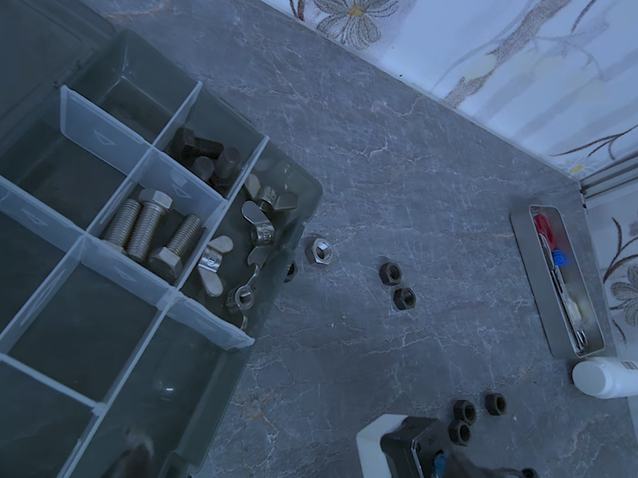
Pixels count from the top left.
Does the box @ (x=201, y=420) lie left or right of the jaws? left
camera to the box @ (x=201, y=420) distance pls 27.5cm
